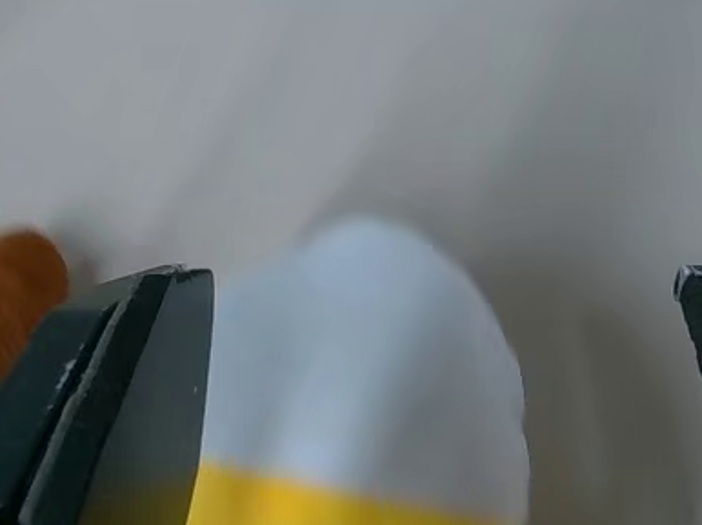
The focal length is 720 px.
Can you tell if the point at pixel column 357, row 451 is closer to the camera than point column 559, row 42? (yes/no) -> yes
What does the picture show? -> A rounded white and yellow object sits between dark gripper jaws over a pale surface, with part of an orange object at the left edge.
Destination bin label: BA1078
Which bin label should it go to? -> Bin BA1078
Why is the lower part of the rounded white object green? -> It isn't green; the lower part is yellow.
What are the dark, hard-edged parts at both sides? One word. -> Gripper
